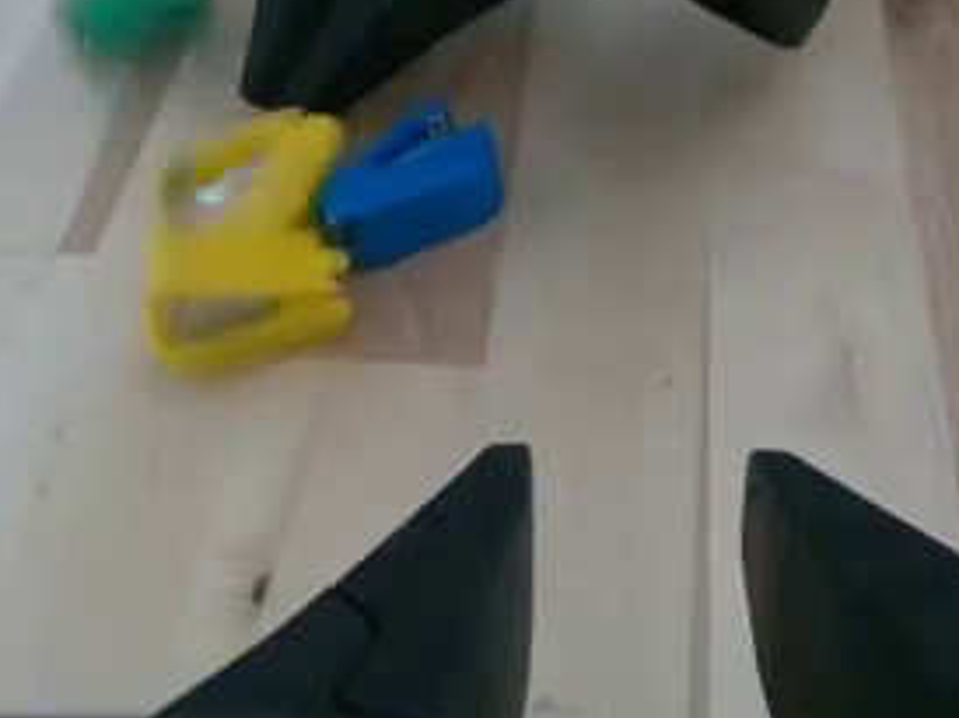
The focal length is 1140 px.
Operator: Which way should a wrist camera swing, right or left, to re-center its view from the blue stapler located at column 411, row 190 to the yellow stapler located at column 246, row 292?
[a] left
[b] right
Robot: a
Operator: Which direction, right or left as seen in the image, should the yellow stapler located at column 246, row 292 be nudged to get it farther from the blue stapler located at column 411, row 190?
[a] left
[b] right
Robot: a
